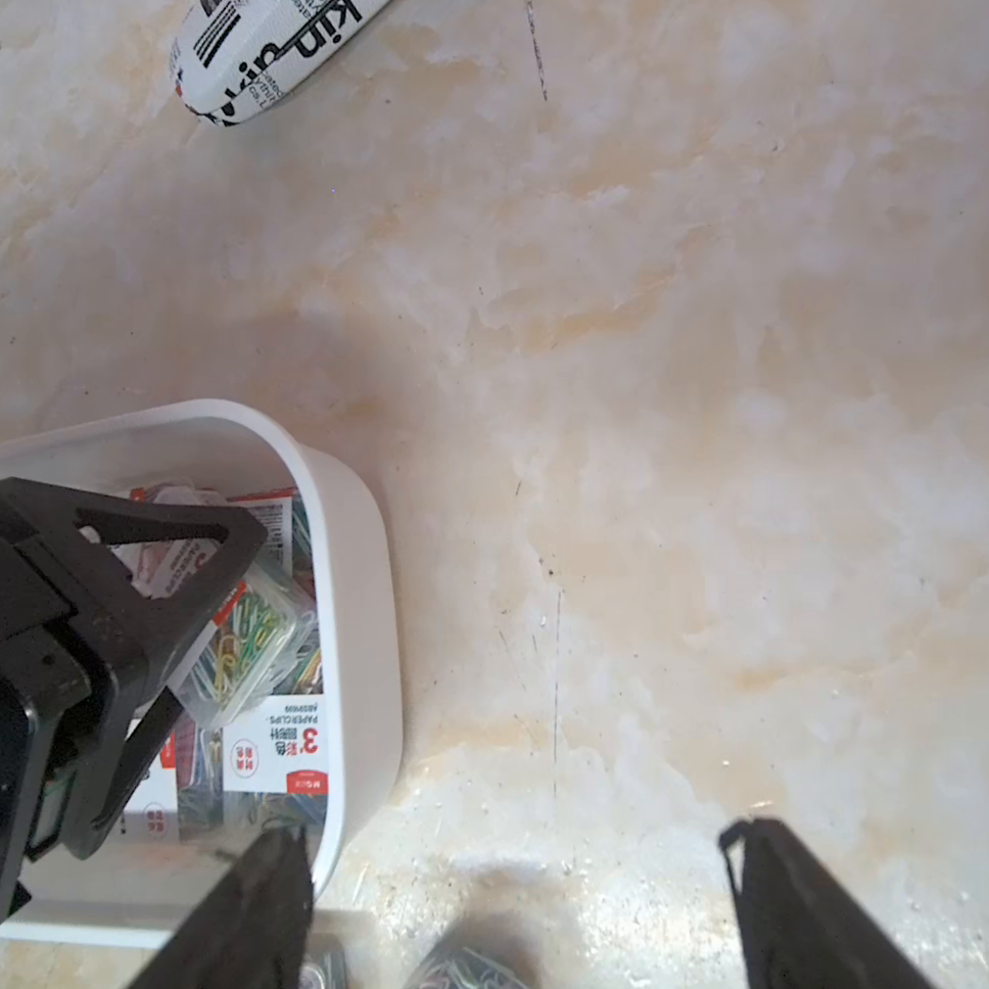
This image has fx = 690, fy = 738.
(1) does the gripper need to shift left to line up with the white storage box at [114, 899]
Solution: Yes
(2) Report the depth value at the white storage box at [114, 899].
Solution: Approximately 9.7in
(3) If I want the jaws centered on the white storage box at [114, 899] vertically in the wrist view, how far up or down do I go?
Solution: Down by 5.7in
